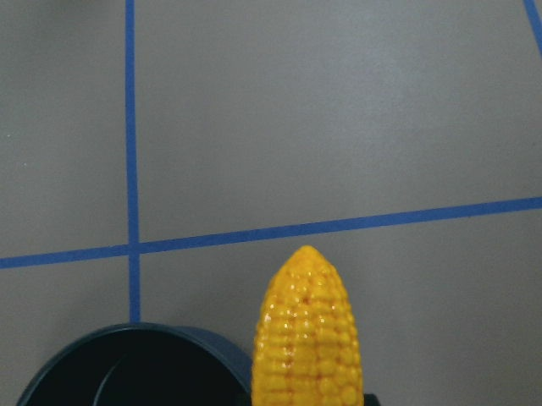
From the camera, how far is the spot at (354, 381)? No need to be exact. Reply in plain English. The spot at (354, 381) is at a depth of 13 cm.
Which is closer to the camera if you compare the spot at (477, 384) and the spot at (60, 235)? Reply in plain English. When the spot at (477, 384) and the spot at (60, 235) are compared by distance to the camera, the closer is the spot at (477, 384).
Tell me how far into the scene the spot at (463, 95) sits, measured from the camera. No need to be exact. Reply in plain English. The camera is separated from the spot at (463, 95) by 35 cm.
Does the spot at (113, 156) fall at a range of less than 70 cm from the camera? Yes
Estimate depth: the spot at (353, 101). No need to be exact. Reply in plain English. The depth at the spot at (353, 101) is 37 cm.
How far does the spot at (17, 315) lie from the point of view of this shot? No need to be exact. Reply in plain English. The distance between the lens and the spot at (17, 315) is 35 cm.
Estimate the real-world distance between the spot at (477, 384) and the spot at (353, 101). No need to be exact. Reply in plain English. Taking depth into account, the spot at (477, 384) and the spot at (353, 101) are 26 cm apart.
